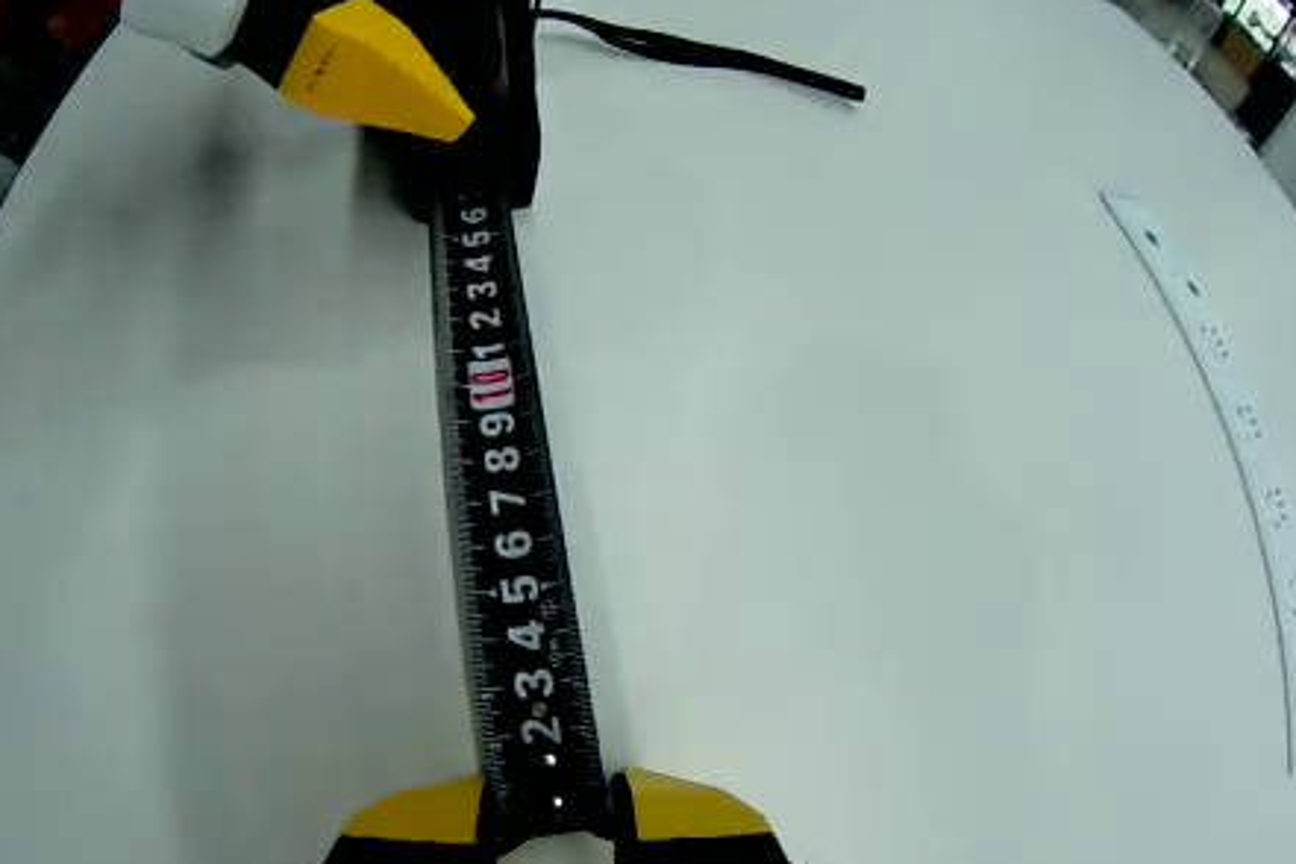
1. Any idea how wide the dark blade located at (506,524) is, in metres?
0.021 m
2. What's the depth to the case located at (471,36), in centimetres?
13.0 cm
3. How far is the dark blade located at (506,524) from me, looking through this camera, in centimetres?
12.7 cm
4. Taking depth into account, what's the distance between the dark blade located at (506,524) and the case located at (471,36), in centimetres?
12.5 cm
